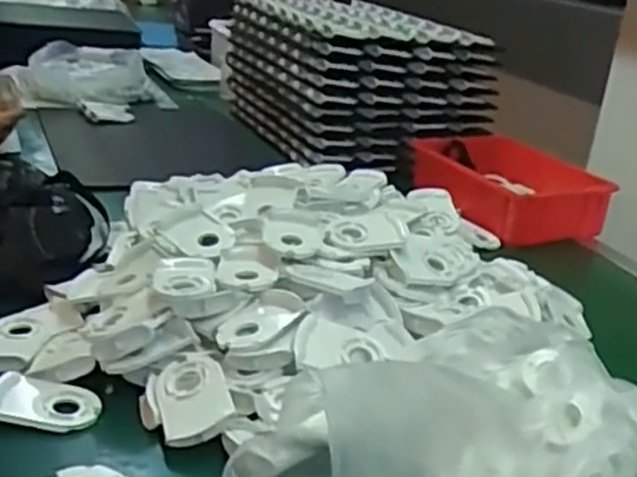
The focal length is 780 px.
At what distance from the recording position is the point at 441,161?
1.350 metres

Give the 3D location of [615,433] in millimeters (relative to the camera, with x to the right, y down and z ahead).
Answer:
(225, 148, 580)

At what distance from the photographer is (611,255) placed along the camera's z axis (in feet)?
4.090

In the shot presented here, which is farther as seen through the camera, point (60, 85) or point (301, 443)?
point (60, 85)

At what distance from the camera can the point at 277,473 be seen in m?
0.598

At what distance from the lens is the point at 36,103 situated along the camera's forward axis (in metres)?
1.578

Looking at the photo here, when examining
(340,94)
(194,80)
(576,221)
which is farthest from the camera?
(194,80)

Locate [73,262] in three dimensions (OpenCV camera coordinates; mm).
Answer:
(-263, 25, 858)

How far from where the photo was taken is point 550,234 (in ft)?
3.800

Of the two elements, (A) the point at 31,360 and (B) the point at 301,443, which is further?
(A) the point at 31,360

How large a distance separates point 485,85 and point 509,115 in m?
0.104

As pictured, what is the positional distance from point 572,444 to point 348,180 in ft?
1.725

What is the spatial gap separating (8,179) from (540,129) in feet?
3.372

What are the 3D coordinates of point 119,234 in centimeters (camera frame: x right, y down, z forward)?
(-23.4, -0.5, 93.7)

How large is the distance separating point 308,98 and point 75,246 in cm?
55.1

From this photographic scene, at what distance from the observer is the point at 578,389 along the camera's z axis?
602mm

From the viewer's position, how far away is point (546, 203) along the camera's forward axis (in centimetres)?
111.7

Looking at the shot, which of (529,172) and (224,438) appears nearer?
(224,438)

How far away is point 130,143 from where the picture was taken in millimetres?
1539

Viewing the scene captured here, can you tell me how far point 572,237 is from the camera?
1.186 m

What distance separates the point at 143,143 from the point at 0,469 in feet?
3.259

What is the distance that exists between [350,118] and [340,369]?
852 mm

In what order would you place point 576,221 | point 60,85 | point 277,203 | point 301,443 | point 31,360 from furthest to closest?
point 60,85
point 576,221
point 277,203
point 31,360
point 301,443
